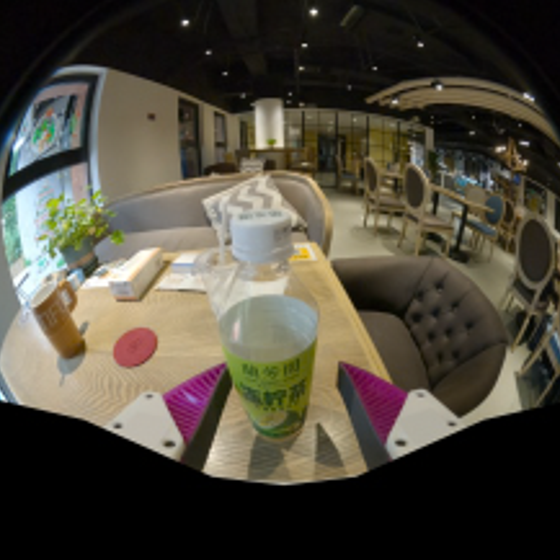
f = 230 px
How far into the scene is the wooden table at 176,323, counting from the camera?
35.6 cm.
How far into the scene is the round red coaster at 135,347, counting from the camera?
30.3 cm.
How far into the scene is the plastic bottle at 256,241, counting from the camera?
9.1 cm.
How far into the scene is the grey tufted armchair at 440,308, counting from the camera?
55.4 cm.
